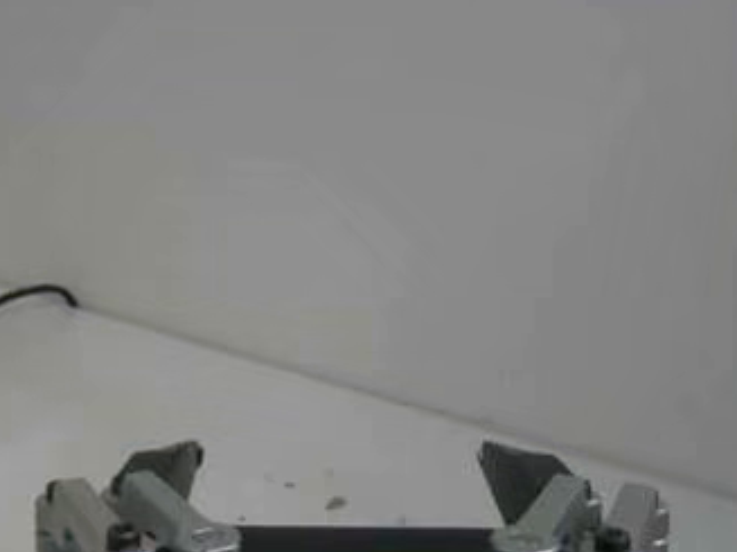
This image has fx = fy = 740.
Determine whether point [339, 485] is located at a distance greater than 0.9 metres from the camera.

no

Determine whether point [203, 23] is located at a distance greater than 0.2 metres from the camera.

yes

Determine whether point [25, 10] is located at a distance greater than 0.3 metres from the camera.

yes

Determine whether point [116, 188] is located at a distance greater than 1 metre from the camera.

no

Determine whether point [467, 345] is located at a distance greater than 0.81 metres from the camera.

no

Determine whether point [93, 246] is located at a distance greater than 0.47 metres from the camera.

yes

